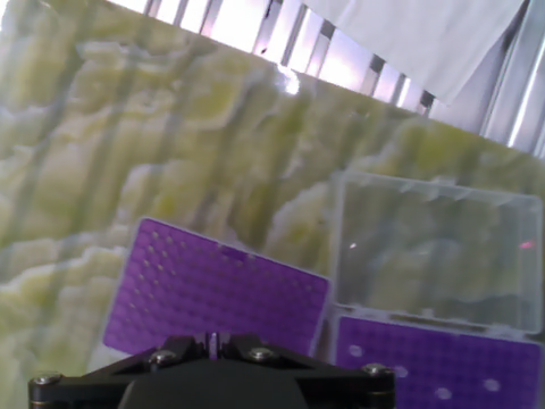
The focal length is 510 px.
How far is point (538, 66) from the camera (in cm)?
35.4
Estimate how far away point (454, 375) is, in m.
0.30
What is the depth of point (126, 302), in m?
0.31
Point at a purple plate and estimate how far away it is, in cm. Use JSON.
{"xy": [439, 362], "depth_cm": 30.2}
